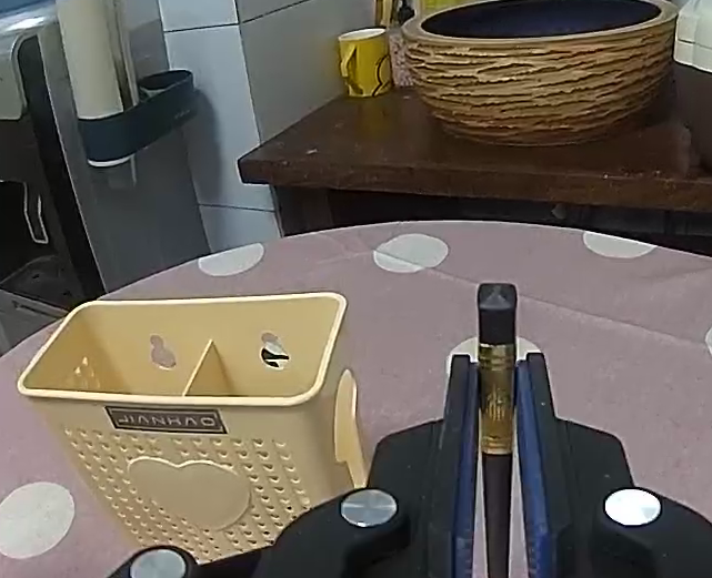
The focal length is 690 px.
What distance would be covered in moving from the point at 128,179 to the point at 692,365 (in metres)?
0.775

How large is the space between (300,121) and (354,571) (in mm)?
1040

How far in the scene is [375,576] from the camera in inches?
2.96

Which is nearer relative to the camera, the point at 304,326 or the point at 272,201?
the point at 304,326

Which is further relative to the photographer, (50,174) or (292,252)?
(50,174)

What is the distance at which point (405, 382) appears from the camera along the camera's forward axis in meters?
0.481

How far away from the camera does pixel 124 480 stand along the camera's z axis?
29.2cm

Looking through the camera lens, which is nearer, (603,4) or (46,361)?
(46,361)

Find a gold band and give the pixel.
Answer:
(497, 405)

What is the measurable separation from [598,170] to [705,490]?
46.8 centimetres

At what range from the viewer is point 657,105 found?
0.845 m

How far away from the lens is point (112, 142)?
861mm

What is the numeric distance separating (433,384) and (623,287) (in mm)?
184

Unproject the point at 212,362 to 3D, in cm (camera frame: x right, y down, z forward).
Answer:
(-6.9, 3.5, 32.2)

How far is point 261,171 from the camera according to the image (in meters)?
0.954

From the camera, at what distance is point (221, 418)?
10.01 inches

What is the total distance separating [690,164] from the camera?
69.2 cm

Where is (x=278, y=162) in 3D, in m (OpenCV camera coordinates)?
(-0.110, -0.171, 0.931)

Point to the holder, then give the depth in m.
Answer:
[198,417], 0.257 m
